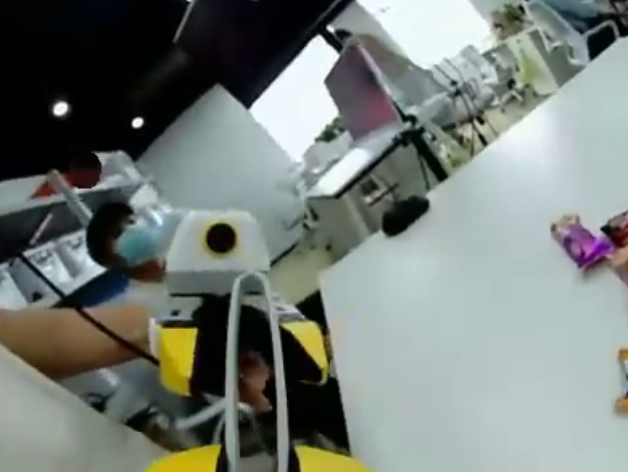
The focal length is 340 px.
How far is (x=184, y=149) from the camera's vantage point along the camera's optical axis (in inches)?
173.08

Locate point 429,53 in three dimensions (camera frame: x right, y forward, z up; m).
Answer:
(1.633, 4.007, 2.509)

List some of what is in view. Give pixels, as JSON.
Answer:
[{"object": "thin white strip", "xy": [280, 422]}]

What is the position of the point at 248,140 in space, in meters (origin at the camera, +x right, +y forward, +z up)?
(-0.806, 4.270, 1.253)

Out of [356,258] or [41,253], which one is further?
[41,253]

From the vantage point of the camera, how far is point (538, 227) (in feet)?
1.01

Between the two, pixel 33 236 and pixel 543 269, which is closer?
pixel 543 269

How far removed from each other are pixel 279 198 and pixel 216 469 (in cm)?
429.7

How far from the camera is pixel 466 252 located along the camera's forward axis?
0.38m

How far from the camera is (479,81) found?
325.8 cm

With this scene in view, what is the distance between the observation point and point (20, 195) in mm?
2033

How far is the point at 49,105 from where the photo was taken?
95.21 inches

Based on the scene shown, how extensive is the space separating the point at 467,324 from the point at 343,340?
163 mm

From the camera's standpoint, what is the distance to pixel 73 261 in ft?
4.89

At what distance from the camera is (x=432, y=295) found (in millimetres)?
351

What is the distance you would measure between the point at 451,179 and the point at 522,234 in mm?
308

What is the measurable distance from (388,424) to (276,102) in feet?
14.38

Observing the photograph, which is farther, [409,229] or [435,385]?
[409,229]
